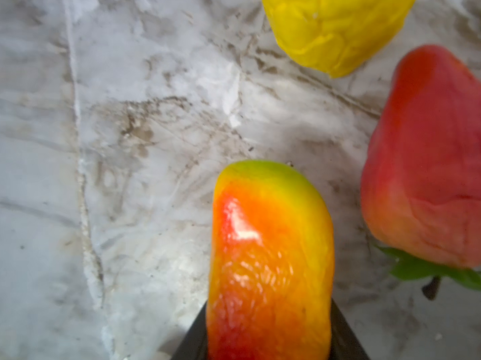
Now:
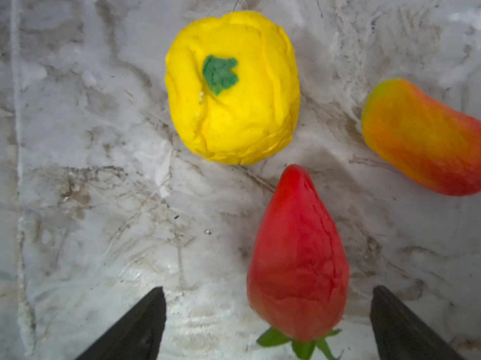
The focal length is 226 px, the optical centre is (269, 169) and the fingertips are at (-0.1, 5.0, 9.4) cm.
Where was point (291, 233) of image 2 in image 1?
[447, 115]
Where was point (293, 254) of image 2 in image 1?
[456, 140]
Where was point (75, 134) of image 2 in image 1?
[132, 64]
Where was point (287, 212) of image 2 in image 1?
[432, 92]
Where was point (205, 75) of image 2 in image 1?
out of view
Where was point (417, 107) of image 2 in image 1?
out of view
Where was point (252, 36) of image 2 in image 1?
out of view
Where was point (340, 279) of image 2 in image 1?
out of view
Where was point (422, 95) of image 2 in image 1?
out of view
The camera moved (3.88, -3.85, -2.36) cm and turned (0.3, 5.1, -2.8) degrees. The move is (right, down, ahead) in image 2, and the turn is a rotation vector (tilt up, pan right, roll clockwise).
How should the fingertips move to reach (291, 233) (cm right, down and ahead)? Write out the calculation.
Same point in image 1: (447, 115)
Lens distortion: small
Without the rotation = (447, 115) rotated by (-0.3, -5.1, 2.8) degrees = (418, 127)
Shift in x = 418 - 291 = 127 px
Pixels from centre = 418 - 269 = 149 px
Depth = (focal length · move right - pixels from centre · move ahead) / shift = (226 · 3.88 - 149 · (-2.36)) / 127 = (876.88 - (-351.64)) / 127 = 1228.52 / 127 = 9.7 cm
Right of the camera ≈ 0.9 cm
Down from the camera ≈ 2.6 cm
From the fingertips = (right, down, depth) - fingertips = (0.9, 2.6, 9.7) - (-0.1, 5.0, 9.4) = (1.0, -2.4, 0.3) cm
Between the fingers? no
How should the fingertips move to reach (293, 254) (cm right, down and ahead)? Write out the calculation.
Same point in image 1: (456, 140)
Lens distortion: small
Without the rotation = (456, 140) rotated by (-0.3, -5.1, 2.8) degrees = (425, 151)
Shift in x = 425 - 293 = 132 px
Pixels from centre = 425 - 269 = 156 px
Depth = (focal length · move right - pixels from centre · move ahead) / shift = (226 · 3.88 - 156 · (-2.36)) / 132 = (876.88 - (-368.16)) / 132 = 1245.04 / 132 = 9.4 cm
Right of the camera ≈ 1.0 cm
Down from the camera ≈ 3.3 cm
From the fingertips = (right, down, depth) - fingertips = (1.0, 3.3, 9.4) - (-0.1, 5.0, 9.4) = (1.1, -1.7, 0.0) cm
Between the fingers? maybe
